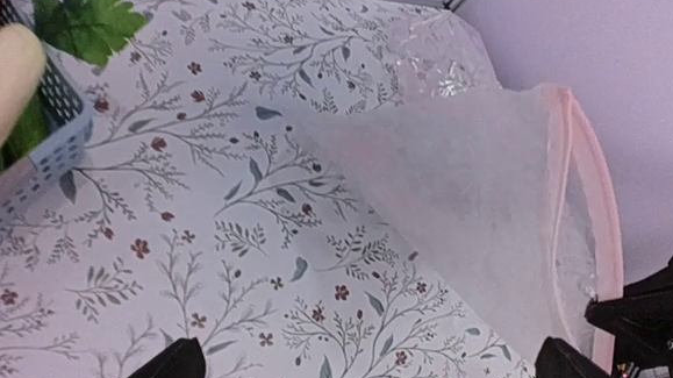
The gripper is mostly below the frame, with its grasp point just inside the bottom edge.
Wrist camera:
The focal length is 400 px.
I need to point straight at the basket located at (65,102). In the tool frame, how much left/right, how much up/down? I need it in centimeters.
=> left: 24.9 cm; up: 2.2 cm
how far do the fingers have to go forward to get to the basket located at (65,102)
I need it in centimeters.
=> about 19.2 cm
